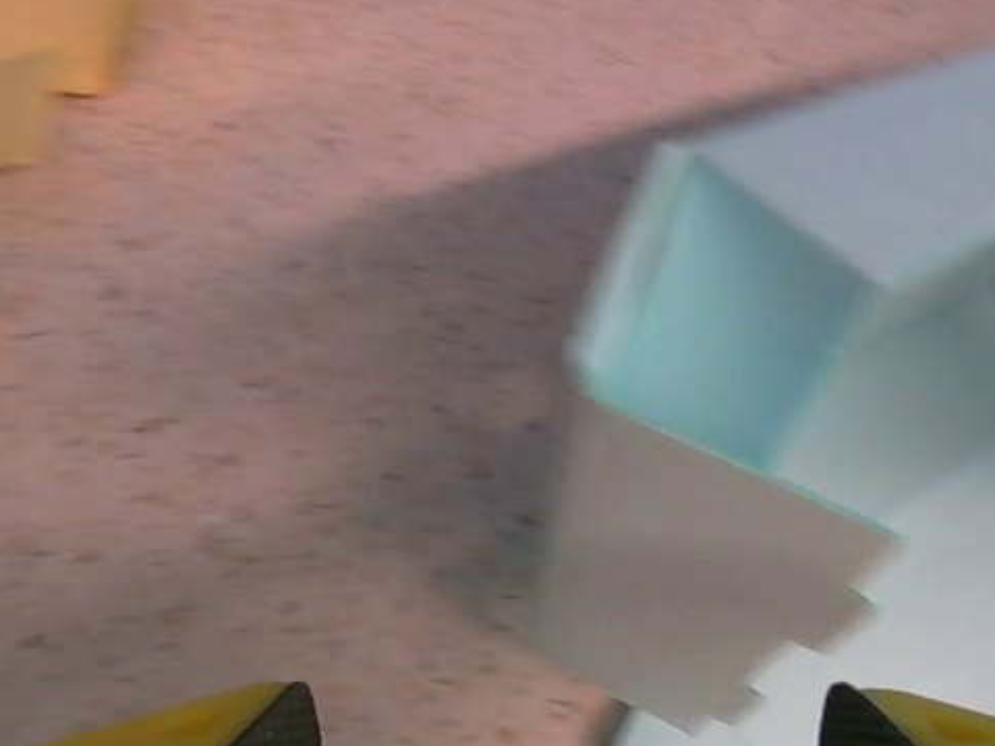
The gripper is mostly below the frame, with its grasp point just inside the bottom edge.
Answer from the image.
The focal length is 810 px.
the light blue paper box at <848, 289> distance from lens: 4 inches
